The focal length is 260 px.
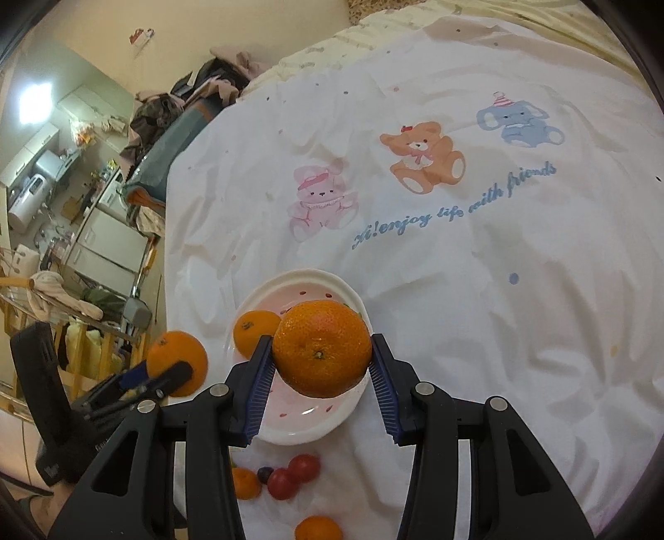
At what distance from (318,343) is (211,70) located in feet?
4.593

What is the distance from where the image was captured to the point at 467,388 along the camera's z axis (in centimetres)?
17.3

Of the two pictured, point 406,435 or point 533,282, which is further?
point 533,282

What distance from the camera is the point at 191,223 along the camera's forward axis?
1.552 feet

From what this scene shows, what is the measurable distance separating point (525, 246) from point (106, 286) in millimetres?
2690

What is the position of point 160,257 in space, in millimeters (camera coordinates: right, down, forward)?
(-1461, -174, 1991)

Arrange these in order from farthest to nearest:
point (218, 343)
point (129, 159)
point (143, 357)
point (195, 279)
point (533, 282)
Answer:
point (143, 357) > point (129, 159) > point (195, 279) > point (218, 343) > point (533, 282)

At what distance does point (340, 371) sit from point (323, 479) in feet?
0.623

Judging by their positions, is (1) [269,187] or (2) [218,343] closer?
(2) [218,343]

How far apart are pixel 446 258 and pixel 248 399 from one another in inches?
8.62

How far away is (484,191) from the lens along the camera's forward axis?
0.227 meters

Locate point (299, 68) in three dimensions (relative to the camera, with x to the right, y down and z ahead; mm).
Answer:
(-73, -678, 631)

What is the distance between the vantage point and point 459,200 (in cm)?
24.5

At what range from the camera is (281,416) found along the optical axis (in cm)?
24.8

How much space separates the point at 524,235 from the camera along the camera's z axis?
0.181 m

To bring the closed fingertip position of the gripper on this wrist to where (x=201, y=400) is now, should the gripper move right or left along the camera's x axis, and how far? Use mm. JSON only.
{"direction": "left", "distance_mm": 39}

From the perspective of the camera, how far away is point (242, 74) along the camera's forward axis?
923 mm

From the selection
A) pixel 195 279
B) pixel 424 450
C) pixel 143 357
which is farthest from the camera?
pixel 143 357

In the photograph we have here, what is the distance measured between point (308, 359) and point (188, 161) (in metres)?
0.616

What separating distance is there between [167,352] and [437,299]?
0.242m

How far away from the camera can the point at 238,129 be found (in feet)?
1.941

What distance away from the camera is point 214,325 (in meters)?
0.349

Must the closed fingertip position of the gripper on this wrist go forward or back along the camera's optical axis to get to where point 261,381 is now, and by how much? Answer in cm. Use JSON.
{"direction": "back", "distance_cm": 4.4}

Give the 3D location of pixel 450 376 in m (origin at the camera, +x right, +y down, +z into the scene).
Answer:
(0.108, 0.084, 0.184)

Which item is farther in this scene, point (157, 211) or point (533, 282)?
point (157, 211)

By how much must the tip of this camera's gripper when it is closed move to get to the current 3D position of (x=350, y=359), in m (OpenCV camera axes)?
(0.010, -0.003, -0.031)

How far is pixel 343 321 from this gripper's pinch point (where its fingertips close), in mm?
30
